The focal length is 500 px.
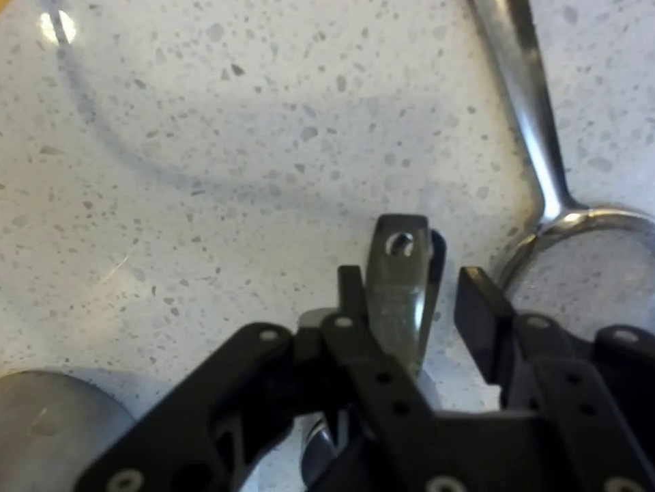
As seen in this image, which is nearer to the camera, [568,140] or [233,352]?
[233,352]

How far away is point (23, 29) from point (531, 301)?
0.635 ft

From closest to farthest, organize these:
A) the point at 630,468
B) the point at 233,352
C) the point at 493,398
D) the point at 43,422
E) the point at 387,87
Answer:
the point at 630,468
the point at 233,352
the point at 387,87
the point at 43,422
the point at 493,398

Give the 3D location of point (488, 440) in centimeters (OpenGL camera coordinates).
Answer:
(2.9, -3.5, -9.0)

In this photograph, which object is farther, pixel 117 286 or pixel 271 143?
pixel 117 286

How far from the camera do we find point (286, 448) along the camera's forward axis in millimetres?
222

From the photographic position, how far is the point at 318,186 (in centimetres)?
17.1

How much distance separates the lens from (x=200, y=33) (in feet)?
0.50

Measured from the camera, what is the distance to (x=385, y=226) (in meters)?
0.16

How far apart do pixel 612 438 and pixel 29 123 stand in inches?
7.05

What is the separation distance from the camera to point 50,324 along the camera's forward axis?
0.640 ft

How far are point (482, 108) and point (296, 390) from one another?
10.5 cm

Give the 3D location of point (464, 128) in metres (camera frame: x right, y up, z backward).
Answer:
(0.044, 0.038, -0.163)

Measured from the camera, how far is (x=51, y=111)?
0.16m

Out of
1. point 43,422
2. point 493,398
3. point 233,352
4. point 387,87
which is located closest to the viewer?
point 233,352

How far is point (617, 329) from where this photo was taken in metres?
0.12

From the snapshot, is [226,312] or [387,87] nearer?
[387,87]

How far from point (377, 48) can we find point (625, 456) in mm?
123

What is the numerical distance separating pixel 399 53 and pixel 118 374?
0.539 ft

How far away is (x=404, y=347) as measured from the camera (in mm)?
160

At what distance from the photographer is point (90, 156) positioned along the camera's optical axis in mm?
167

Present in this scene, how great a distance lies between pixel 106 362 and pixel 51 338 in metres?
0.02

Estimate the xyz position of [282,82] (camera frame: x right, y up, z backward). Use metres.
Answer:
(-0.014, 0.051, -0.157)
